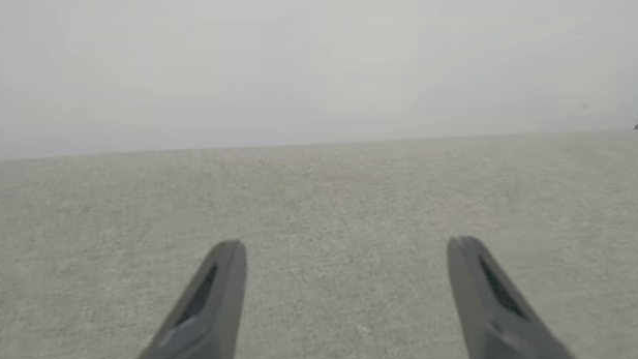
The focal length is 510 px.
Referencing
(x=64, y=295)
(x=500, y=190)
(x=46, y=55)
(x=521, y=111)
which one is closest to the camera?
(x=64, y=295)

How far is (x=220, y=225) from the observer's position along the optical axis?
0.259 meters

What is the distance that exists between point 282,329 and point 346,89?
38.4cm

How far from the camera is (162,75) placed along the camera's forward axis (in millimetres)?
483

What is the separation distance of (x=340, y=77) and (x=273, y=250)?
0.332 m

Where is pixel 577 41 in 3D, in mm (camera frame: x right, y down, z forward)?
(321, -171, 614)

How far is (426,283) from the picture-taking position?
0.742 ft

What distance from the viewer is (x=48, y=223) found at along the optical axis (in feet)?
0.840

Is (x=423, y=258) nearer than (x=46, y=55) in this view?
Yes

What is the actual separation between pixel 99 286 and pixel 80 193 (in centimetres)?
8.1

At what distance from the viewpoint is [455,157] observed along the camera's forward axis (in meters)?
0.338

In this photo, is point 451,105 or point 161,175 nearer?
point 161,175

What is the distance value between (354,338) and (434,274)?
54 millimetres

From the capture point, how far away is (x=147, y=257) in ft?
0.773

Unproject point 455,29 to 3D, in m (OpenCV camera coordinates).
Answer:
(0.150, -0.165, 0.553)

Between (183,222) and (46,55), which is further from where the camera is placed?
(46,55)

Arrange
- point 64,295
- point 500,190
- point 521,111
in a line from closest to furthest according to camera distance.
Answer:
point 64,295 → point 500,190 → point 521,111

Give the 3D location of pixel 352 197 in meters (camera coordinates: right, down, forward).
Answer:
(0.019, 0.010, 0.287)

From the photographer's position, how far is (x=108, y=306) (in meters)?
0.209

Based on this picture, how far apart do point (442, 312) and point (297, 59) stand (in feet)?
1.177

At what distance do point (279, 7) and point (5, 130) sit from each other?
268 millimetres

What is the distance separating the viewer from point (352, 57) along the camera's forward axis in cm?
53.2

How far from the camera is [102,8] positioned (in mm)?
440
